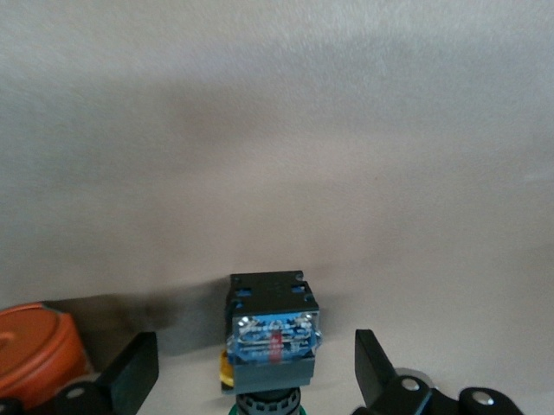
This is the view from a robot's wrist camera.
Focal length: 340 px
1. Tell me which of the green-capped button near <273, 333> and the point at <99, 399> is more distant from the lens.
the green-capped button near <273, 333>
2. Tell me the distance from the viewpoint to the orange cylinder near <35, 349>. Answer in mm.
114 millimeters
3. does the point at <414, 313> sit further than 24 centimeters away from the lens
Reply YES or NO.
NO
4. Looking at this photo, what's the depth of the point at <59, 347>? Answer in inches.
4.6 inches
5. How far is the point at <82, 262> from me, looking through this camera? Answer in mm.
130 millimeters
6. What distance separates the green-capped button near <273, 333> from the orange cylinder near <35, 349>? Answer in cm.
8.2 centimeters
